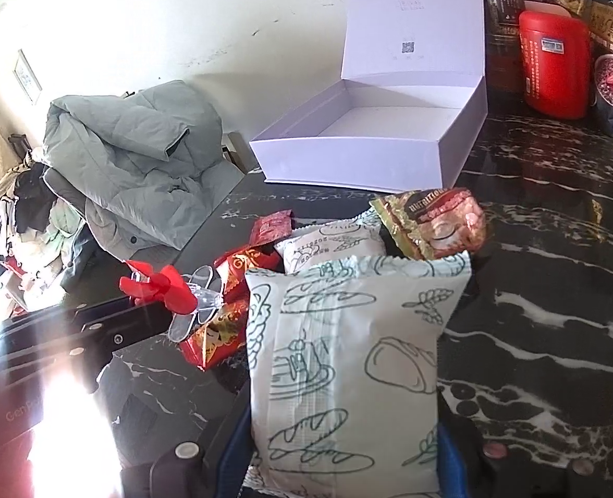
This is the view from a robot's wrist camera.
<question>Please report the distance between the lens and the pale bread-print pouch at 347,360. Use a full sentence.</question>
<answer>The pale bread-print pouch at 347,360 appears at a camera distance of 3.3 in.</answer>
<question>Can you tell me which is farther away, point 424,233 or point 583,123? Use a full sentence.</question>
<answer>Of point 424,233 and point 583,123, the one farther from the camera is point 583,123.</answer>
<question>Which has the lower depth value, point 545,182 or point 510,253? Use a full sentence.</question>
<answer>Point 545,182 and point 510,253 differ in depth, and the closer of them is point 510,253.</answer>
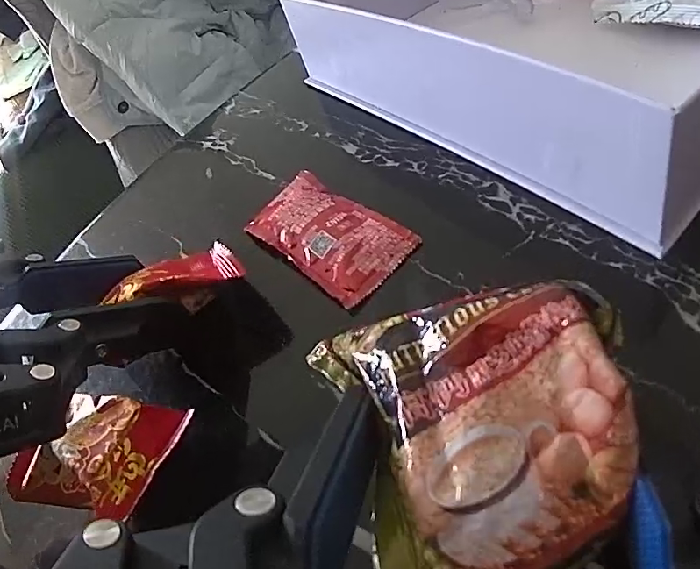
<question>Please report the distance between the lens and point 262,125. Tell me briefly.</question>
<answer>Point 262,125 appears at a camera distance of 11.5 in.</answer>
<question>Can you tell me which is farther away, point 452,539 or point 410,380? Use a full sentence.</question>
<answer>Of point 452,539 and point 410,380, the one farther from the camera is point 410,380.</answer>
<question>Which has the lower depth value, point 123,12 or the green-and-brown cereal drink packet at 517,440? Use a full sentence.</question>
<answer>Point 123,12 and the green-and-brown cereal drink packet at 517,440 differ in depth, and the closer of them is the green-and-brown cereal drink packet at 517,440.</answer>
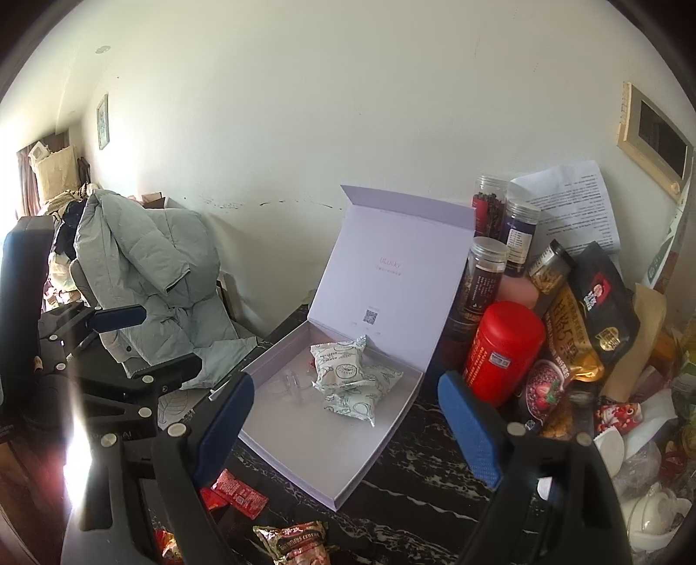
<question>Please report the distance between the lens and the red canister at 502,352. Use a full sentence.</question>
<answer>The red canister at 502,352 appears at a camera distance of 12.1 in.</answer>
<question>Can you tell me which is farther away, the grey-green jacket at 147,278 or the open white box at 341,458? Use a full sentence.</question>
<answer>Of the grey-green jacket at 147,278 and the open white box at 341,458, the one farther from the camera is the grey-green jacket.</answer>
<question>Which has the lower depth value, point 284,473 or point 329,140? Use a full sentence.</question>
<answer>Point 284,473 and point 329,140 differ in depth, and the closer of them is point 284,473.</answer>
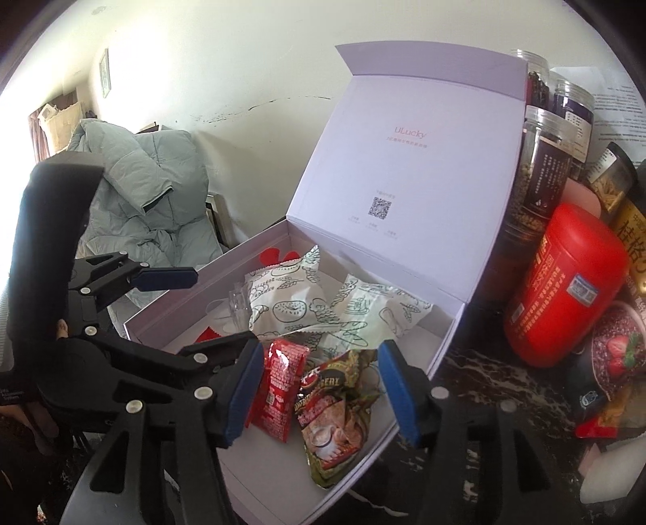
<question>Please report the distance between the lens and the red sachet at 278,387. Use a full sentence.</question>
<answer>The red sachet at 278,387 appears at a camera distance of 6.5 in.</answer>
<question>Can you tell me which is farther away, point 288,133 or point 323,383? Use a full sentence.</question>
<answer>Of point 288,133 and point 323,383, the one farther from the camera is point 288,133.</answer>
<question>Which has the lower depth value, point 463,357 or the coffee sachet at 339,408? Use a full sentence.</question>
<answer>Point 463,357 and the coffee sachet at 339,408 differ in depth, and the closer of them is the coffee sachet at 339,408.</answer>
